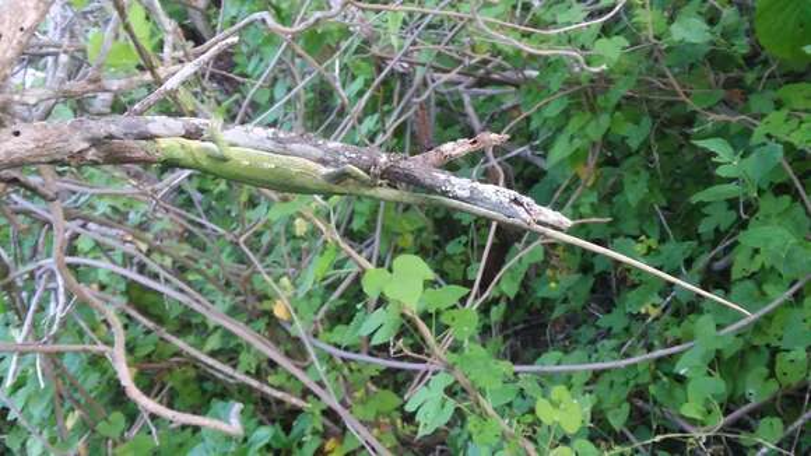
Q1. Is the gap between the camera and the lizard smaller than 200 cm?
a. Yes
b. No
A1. a.

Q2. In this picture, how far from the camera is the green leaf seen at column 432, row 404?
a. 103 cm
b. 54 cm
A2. a.

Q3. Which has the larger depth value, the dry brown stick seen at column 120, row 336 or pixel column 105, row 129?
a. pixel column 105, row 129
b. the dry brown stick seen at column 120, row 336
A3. b.

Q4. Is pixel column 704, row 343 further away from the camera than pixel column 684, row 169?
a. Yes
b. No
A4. b.

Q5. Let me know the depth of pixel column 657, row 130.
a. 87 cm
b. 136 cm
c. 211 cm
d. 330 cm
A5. b.

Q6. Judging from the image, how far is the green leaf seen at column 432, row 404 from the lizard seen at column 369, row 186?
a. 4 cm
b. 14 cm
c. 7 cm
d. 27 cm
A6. d.

